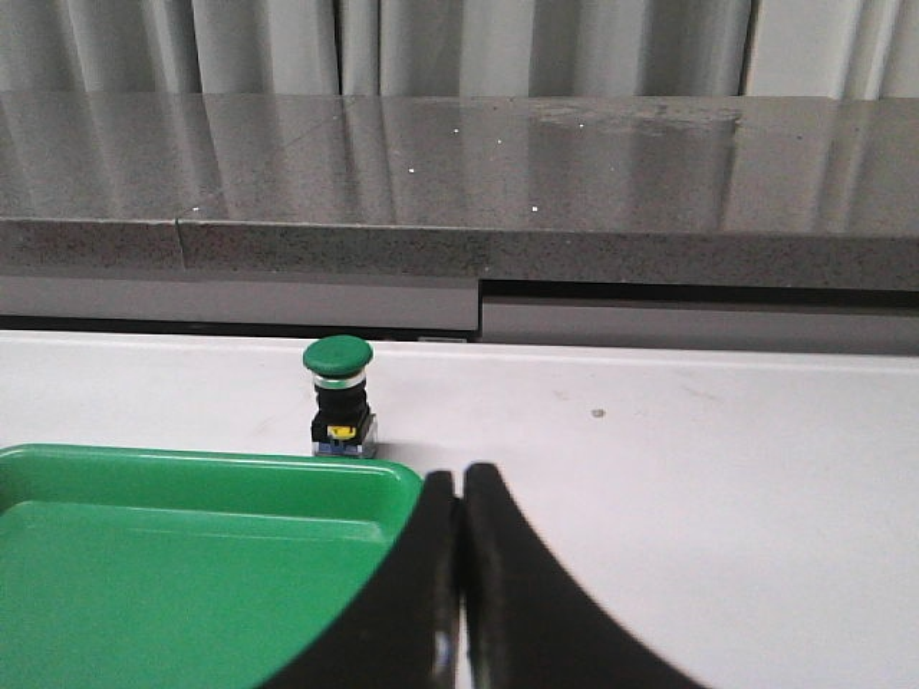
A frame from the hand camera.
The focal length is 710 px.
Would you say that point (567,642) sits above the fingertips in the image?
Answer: no
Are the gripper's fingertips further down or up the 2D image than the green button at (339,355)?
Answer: down
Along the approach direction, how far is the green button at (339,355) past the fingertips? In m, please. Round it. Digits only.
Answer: 0.26
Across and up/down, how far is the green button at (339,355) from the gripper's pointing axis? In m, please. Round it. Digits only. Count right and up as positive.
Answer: (-0.07, -0.08)
